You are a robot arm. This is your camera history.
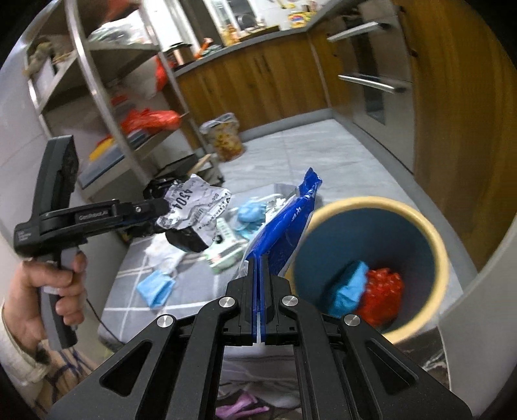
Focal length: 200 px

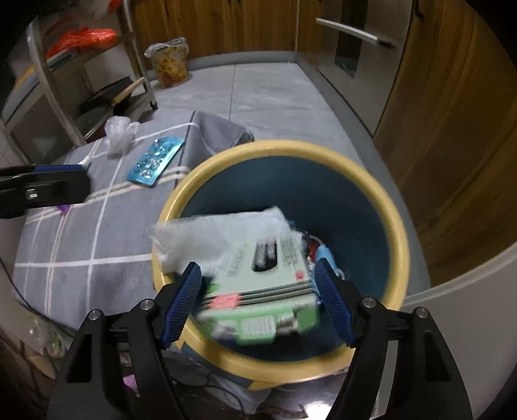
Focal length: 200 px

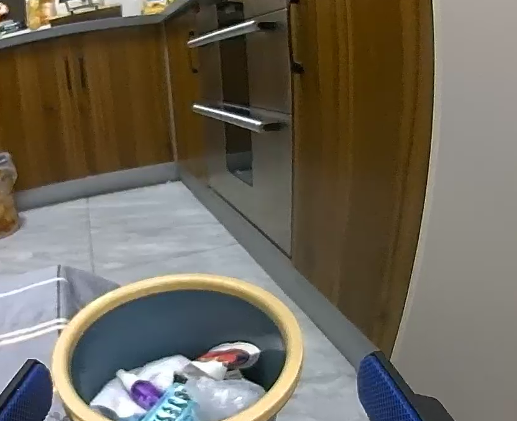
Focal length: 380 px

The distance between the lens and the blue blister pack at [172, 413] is 35.5 centimetres.
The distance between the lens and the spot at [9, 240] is 122.3 centimetres.
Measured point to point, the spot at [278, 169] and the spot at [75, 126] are 110.9 centimetres apart.
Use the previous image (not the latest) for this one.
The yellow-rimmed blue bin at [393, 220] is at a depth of 18.0 centimetres.
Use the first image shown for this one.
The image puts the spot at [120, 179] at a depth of 81.8 centimetres.
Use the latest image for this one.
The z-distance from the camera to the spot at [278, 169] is 81.6 centimetres.
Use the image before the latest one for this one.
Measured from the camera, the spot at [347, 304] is 7.2 centimetres away.
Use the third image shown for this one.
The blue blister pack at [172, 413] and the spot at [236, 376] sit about 11.0 centimetres from each other.
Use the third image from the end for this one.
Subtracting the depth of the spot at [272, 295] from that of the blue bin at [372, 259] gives 28.7 centimetres.
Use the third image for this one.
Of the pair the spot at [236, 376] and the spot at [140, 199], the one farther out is the spot at [140, 199].
